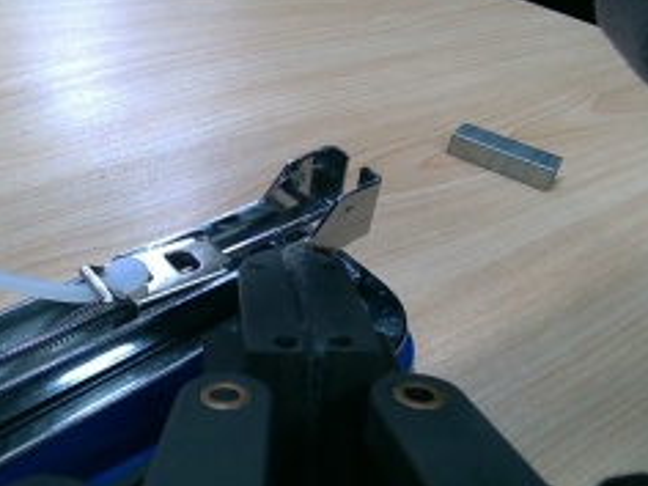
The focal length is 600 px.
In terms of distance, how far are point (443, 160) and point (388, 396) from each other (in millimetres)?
159

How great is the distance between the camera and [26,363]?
0.072m

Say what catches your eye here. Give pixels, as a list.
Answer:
- chrome staple channel (56, 333)

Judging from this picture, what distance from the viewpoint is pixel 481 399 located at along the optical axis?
0.439ft

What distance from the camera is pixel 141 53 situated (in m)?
0.256

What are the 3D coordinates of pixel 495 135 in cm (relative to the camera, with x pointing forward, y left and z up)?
(22.5, -5.9, 3.7)

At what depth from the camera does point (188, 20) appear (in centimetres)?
29.8

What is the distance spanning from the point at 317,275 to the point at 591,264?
0.115 metres

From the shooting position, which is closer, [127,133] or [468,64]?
[127,133]

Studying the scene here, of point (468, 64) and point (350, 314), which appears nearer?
point (350, 314)

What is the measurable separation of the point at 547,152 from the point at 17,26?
0.232 metres

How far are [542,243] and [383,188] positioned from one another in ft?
0.162

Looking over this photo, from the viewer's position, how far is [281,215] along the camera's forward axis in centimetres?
10.5

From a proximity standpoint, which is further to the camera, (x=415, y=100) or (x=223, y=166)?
(x=415, y=100)

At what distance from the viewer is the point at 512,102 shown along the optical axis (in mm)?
272

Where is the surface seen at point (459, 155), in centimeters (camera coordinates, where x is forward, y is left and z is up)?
(22.2, -4.7, 3.1)

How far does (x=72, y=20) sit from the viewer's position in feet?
0.907

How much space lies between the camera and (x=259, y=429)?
62mm
